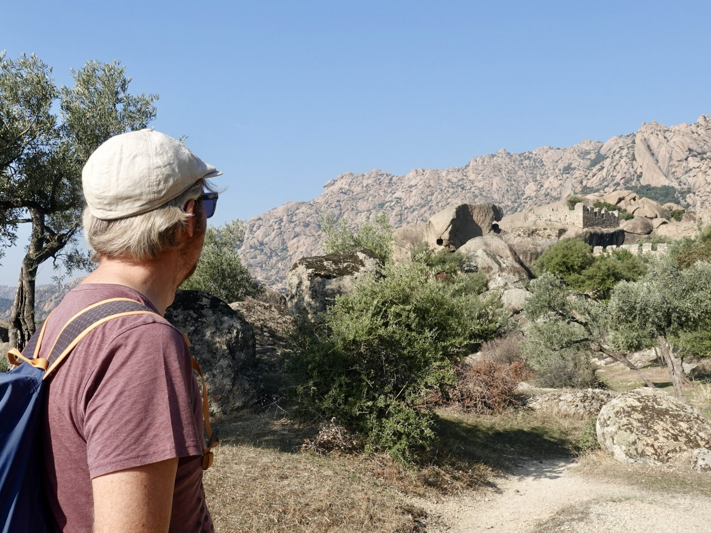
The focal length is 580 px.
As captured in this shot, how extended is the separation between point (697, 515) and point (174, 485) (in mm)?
8228

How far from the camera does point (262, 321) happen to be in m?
18.9

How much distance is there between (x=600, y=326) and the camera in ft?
70.8

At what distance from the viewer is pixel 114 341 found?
1312 mm

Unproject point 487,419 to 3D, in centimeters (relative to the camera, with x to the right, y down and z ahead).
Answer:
(324, 374, 1418)

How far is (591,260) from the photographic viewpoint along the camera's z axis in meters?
46.1

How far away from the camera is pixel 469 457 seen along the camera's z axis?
11.0 meters

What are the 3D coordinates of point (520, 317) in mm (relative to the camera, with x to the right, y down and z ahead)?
(9054, 2773, 31696)

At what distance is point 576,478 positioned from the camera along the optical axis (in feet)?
33.6

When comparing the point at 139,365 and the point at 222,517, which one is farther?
the point at 222,517

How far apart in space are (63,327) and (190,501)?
1.82ft

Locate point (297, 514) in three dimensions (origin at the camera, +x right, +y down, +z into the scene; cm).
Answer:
(-71, 301, 706)

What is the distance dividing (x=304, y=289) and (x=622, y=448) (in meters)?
8.34

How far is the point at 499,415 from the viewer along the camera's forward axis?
47.9ft

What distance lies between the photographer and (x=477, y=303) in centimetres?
1809

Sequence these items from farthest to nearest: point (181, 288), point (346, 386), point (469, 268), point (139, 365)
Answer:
point (469, 268) > point (181, 288) > point (346, 386) > point (139, 365)

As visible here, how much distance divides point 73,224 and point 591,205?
7140 cm

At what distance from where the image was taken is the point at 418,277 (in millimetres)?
10849

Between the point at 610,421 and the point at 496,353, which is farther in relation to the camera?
the point at 496,353

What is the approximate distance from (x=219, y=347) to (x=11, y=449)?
12396 millimetres

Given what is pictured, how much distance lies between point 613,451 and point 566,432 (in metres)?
2.55

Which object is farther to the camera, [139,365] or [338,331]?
[338,331]

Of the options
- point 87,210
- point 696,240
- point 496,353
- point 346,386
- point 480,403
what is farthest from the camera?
point 696,240
